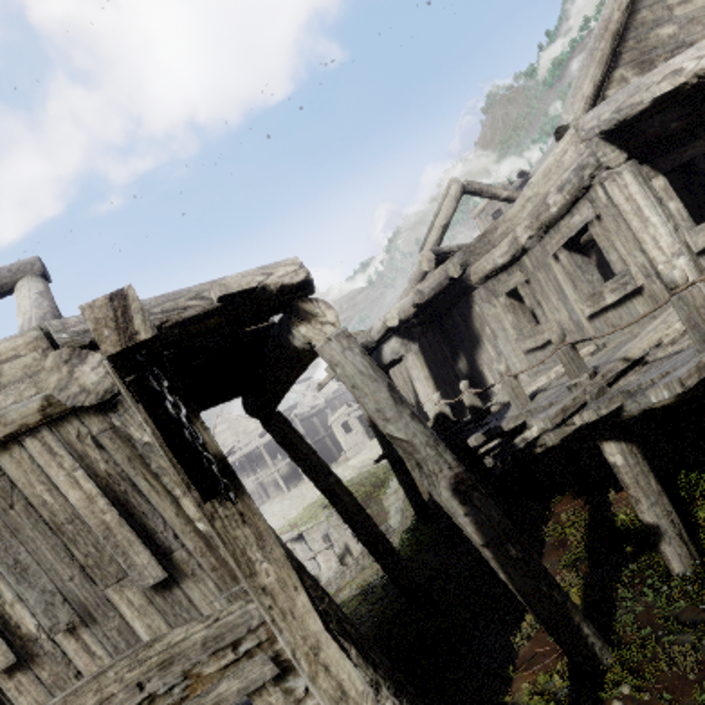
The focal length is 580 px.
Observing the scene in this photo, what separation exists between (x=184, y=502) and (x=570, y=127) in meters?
7.29

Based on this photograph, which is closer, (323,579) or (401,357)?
(401,357)

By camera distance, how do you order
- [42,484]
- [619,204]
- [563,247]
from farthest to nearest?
1. [563,247]
2. [619,204]
3. [42,484]

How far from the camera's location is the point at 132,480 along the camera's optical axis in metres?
5.35

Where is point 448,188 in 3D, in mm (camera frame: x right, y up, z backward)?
(3227, 5170, -19369)

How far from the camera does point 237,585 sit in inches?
205

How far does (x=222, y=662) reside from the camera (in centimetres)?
496

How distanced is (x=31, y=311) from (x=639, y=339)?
750 centimetres

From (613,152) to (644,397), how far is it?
13.3 feet

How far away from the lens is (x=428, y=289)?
12.2 metres

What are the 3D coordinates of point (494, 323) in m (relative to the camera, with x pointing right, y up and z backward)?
(3.11, 0.56, -12.29)

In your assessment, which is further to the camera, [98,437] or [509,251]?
[509,251]

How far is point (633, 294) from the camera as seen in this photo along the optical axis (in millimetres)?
8570

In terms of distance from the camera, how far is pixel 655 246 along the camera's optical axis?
7.71m

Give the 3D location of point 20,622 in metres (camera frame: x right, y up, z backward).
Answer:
(-2.65, -2.22, -4.80)

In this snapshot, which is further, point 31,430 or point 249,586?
point 31,430

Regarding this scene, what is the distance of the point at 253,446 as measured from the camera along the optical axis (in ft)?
157

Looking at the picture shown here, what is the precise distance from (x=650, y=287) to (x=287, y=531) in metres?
27.4

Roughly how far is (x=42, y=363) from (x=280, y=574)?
3367mm

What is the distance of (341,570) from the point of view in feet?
82.2

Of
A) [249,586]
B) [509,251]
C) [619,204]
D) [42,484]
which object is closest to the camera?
[249,586]

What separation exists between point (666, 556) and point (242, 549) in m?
5.92

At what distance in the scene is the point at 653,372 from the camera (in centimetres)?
603
